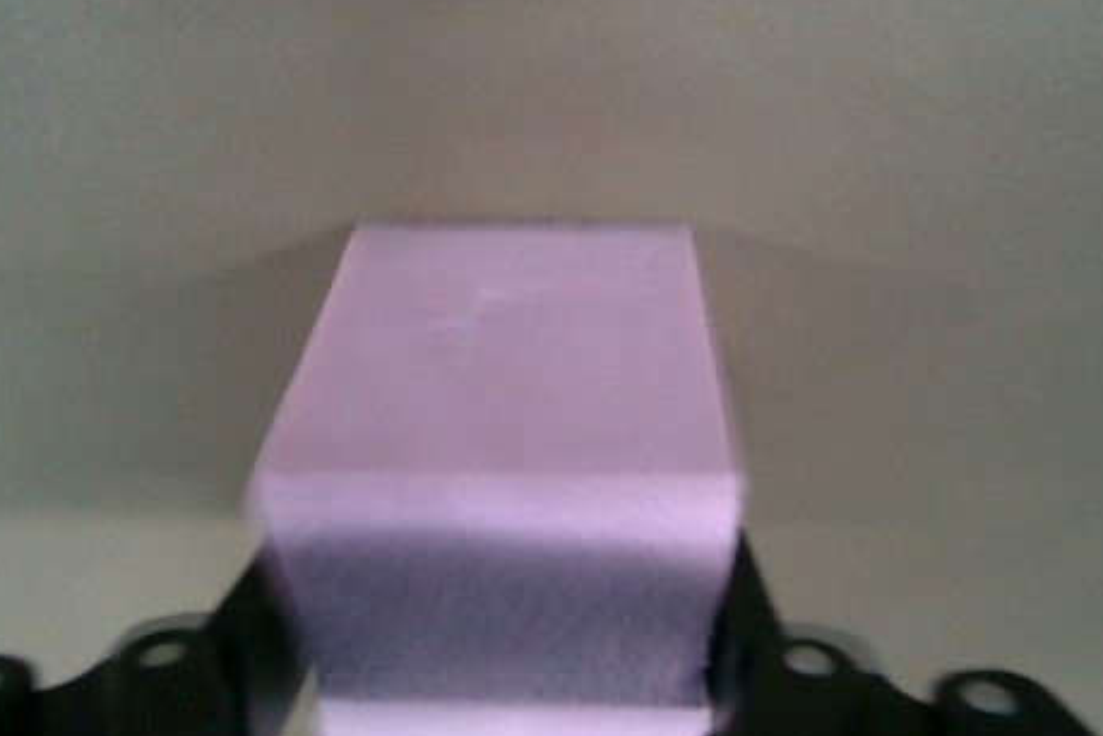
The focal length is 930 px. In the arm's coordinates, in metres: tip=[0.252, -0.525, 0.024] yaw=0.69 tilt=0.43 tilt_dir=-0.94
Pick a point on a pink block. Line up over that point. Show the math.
Pink block: pixel (505, 470)
Spot straight below the gripper: (511, 593)
Gap right in the picture: about 0.004 m
Gap up in the picture: about 0.057 m
Picture right, in the arm's axes = (cos(yaw), sin(yaw)) = (cos(0.69), sin(0.69)) = (0.771, 0.637)
Picture up, in the arm's axes = (-sin(yaw), cos(yaw)) = (-0.637, 0.771)
Move = gap right * picture right + gap up * picture up = 0.004 * (0.771, 0.637) + 0.057 * (-0.637, 0.771) = (-0.033, 0.046) m
Target = tip + move = (0.252, -0.525) + (-0.033, 0.046) = (0.219, -0.479) m
Distance to move = sqrt((-0.033)^2 + 0.046^2) = 0.057 m
Lined up before the move (within 0.02 m)? 0.057 >= 0.02, so no
